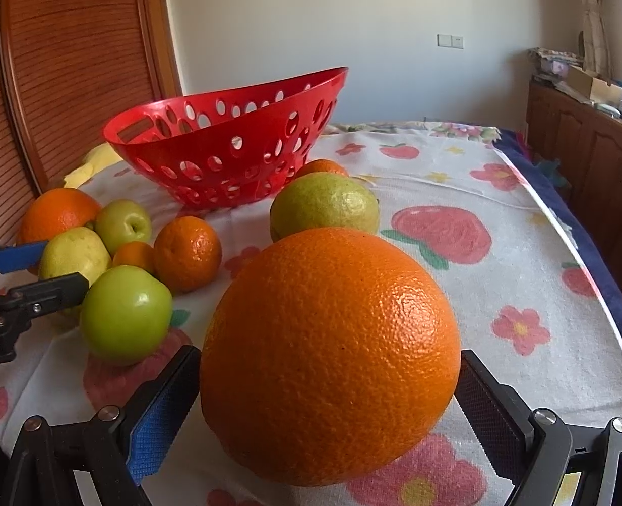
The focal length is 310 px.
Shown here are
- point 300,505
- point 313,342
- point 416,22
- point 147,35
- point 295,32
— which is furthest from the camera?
point 295,32

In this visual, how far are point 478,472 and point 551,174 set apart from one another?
5.780ft

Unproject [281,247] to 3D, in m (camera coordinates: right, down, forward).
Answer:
(-0.008, -0.002, 0.086)

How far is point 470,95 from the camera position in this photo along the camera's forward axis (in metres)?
1.707

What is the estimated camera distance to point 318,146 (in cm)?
37.6

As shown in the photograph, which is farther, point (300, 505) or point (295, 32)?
point (295, 32)

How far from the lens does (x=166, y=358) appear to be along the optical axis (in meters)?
0.151

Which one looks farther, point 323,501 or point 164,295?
point 164,295

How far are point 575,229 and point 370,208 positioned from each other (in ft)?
2.610

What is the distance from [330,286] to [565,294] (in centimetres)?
17.1

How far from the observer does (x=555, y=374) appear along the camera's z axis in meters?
0.109

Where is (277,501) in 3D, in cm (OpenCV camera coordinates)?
(-1.4, 9.4, 9.0)

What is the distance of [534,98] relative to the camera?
4.818 feet

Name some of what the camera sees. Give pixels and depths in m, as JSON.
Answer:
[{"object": "flower-print tablecloth", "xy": [511, 249], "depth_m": 0.185}]

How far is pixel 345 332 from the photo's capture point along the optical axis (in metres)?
0.064

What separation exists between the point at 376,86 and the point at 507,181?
6.242ft

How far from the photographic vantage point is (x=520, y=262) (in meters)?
0.174

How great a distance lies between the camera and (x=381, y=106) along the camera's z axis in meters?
1.916
